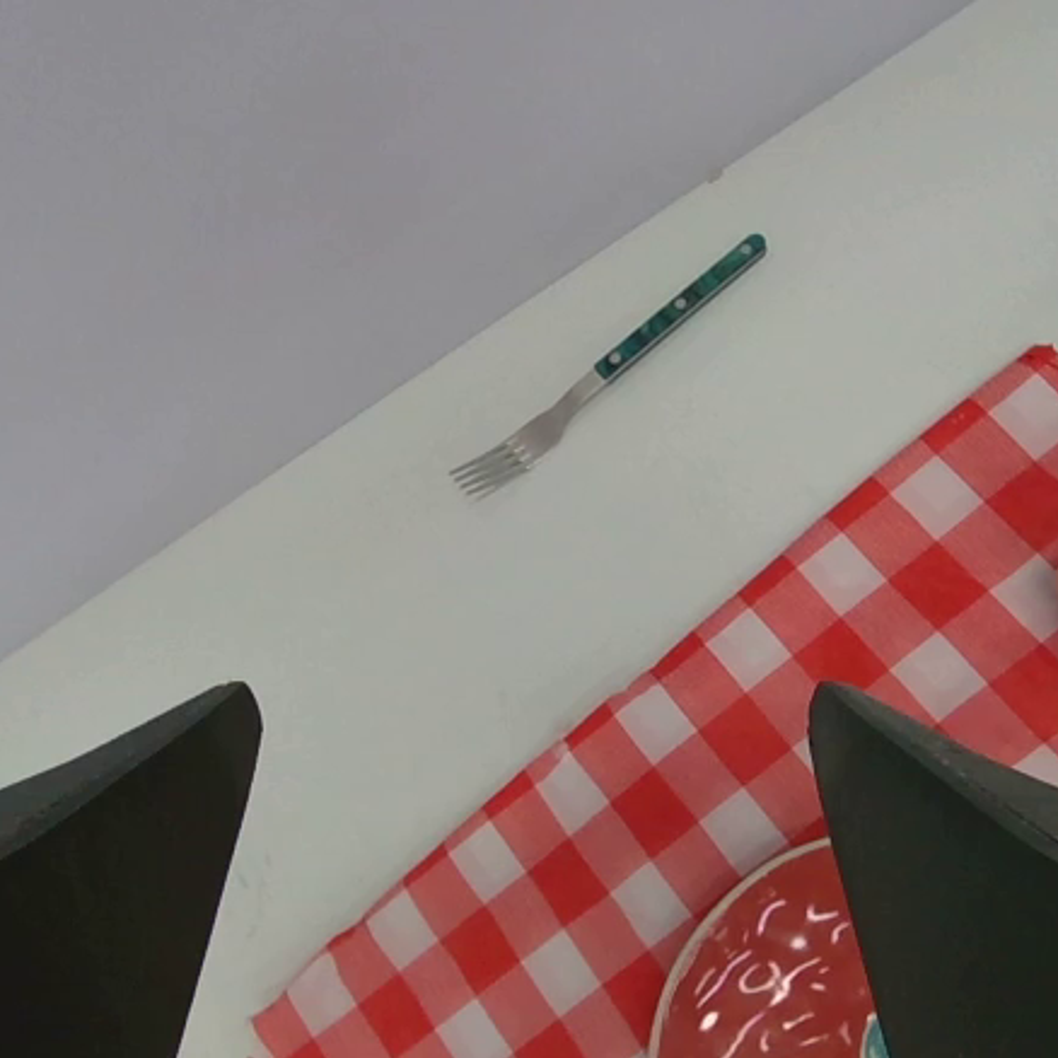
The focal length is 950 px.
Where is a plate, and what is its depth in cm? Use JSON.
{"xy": [766, 1037], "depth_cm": 41.3}
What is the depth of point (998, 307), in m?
0.470
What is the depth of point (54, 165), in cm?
38.0
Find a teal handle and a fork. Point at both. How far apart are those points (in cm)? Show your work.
Teal handle: at (643, 339), depth ≈ 53.0 cm
Fork: at (493, 469), depth ≈ 55.0 cm
Gap in the image plane ≈ 11.0 cm
Depth gap = 55.0 − 53.0 = 2.0 cm
Distance = √(gap in the image plane² + depth gap²) = √(11.0² + 2.0²) = 11.2 cm
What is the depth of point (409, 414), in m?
0.583
